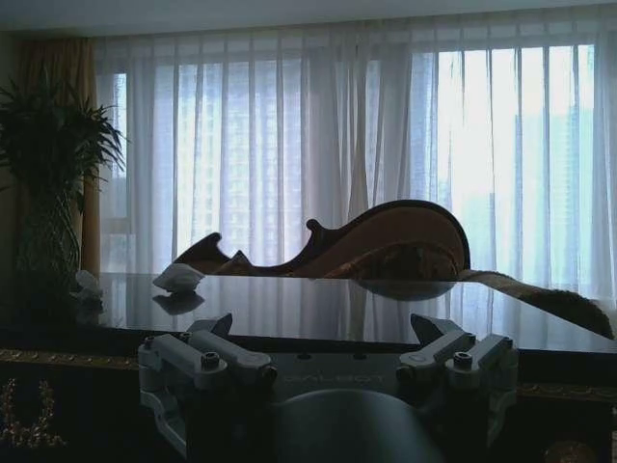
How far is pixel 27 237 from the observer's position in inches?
80.84

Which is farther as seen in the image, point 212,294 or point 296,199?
point 296,199

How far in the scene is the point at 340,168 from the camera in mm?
2596

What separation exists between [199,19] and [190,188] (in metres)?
1.114

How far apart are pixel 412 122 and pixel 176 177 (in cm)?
170.9

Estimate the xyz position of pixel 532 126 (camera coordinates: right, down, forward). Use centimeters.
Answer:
(148.5, -70.1, 243.0)

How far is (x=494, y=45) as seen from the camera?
2.471 metres

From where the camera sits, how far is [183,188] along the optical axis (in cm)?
274.2

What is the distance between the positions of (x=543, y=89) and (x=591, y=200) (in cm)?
78.1

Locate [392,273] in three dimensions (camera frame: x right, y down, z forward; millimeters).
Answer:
(391, 173, 1667)

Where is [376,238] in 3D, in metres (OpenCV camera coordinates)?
(0.364, 0.022, 1.911)

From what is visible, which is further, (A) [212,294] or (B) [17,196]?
(B) [17,196]

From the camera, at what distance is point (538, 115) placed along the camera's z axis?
7.959 feet

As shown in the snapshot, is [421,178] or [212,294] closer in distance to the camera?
[212,294]

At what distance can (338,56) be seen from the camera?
8.521 ft

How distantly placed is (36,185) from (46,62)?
1252mm

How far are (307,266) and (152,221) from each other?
4.599 feet

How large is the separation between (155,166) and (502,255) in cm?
249.5

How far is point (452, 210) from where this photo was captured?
2.498 meters

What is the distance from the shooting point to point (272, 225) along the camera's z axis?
2.657 metres

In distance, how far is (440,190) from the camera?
2.519 metres
